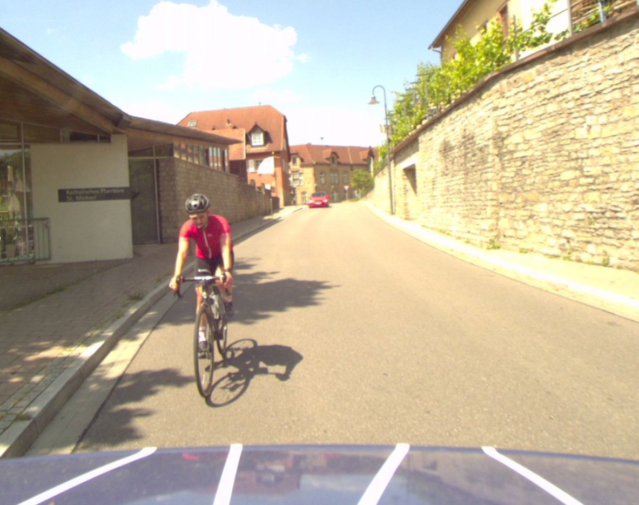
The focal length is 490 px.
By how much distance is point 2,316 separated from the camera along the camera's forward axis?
6.37 metres

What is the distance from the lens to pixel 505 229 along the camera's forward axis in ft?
38.5

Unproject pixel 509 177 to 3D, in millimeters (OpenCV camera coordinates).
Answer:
(3951, -1668, 11376)

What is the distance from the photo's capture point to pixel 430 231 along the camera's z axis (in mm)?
18343

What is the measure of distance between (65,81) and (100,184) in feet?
13.3

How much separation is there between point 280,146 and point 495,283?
4295cm

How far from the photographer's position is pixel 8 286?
8.41m

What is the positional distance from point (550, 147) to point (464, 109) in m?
4.18

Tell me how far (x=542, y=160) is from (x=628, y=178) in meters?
1.92

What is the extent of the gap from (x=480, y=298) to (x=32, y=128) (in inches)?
406

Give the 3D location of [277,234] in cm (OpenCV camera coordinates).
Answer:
(-181, -72, 1929)

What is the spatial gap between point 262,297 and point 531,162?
6313mm

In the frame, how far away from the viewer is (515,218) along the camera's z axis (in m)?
11.4

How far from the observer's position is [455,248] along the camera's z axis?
13.8 metres

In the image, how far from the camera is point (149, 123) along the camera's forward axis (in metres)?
11.8

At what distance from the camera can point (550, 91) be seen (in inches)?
391

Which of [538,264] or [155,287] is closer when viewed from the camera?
[155,287]

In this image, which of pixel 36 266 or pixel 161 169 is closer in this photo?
pixel 36 266

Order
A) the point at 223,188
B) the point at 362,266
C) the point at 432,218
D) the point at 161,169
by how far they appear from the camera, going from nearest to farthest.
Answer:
the point at 362,266 → the point at 161,169 → the point at 432,218 → the point at 223,188

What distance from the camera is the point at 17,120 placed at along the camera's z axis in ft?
33.4

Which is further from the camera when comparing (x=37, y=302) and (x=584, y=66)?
(x=584, y=66)

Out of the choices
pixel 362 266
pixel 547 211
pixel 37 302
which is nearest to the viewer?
pixel 37 302

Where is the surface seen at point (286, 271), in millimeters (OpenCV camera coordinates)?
(-806, 394, 10733)
